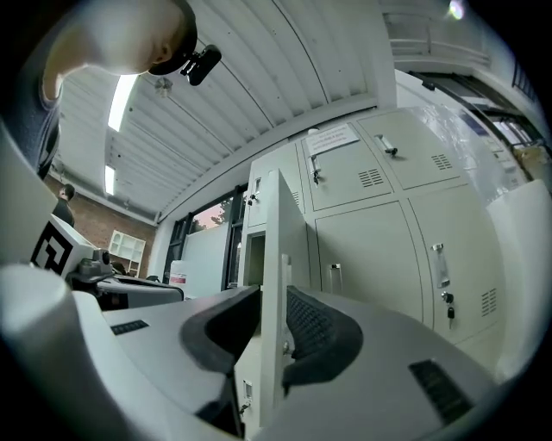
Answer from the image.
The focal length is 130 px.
> Who's farther from the camera here, the spot at pixel (258,248) or the spot at pixel (379,297)? Answer in JSON.
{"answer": "spot at pixel (258,248)"}
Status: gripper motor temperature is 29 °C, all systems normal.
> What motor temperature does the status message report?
The reported gripper motor temperature is 29 °C.
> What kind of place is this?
An indoor room with metal lockers
> How far off is the spot at pixel (235,122) from whoever took this picture? Answer in m. Answer in JSON.
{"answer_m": 1.38}
> Out of the door at (279,225) and the spot at pixel (233,251), which is closer in? Answer in JSON.
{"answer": "door at (279,225)"}
> does the camera sit more than 3 meters from the spot at pixel (232,226)
Answer in JSON.
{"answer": false}
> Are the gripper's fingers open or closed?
The gripper looks nearly closed, with its fingers on either side of the edge of a locker door.
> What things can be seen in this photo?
There are light grey lockers with handles and keys, a gripper with dark pads, ceiling lights, windows, a white shelf and people.
